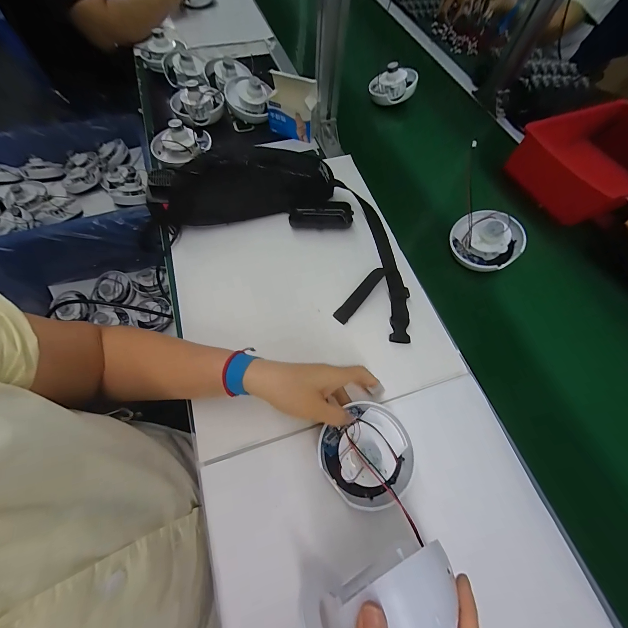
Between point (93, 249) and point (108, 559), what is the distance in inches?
31.75

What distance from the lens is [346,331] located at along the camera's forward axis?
17.79 inches

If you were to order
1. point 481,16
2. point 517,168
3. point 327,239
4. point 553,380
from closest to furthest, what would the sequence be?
point 327,239 → point 517,168 → point 553,380 → point 481,16

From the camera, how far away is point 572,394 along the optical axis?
0.666 m

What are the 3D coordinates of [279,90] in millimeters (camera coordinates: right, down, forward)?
(-69, -446, 564)

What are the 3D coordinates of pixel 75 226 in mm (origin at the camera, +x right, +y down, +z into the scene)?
(-596, -220, 709)

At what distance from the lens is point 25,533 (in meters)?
0.164

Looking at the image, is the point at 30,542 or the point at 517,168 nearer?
the point at 30,542

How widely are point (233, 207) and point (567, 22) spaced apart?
1177 mm

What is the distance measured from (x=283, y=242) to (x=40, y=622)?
464 mm

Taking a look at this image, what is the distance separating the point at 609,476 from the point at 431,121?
0.894 meters

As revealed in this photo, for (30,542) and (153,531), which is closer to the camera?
(30,542)

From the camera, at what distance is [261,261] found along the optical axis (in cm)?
49.3

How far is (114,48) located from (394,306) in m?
1.029

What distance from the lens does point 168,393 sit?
0.342m

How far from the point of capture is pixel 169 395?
1.126 ft

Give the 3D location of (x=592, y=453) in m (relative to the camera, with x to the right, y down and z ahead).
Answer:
(0.600, 0.300, 0.609)

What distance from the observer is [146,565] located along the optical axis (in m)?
0.205

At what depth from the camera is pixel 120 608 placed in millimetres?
184

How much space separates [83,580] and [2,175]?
3.980 ft

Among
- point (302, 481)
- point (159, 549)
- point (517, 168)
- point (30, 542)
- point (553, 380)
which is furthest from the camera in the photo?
point (553, 380)

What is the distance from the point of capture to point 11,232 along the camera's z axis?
0.739 meters

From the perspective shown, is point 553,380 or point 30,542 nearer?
point 30,542
